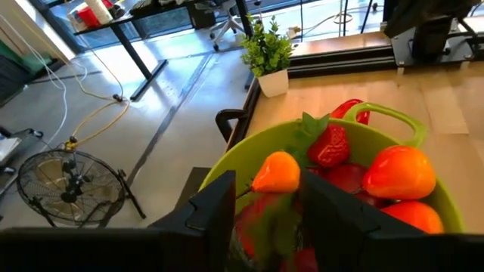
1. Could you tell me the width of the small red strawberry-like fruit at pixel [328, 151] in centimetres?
About 2.4 cm.
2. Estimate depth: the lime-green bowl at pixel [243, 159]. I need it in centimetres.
About 20.1 cm.
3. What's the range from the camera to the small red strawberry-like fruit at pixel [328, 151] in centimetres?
About 17.0 cm.
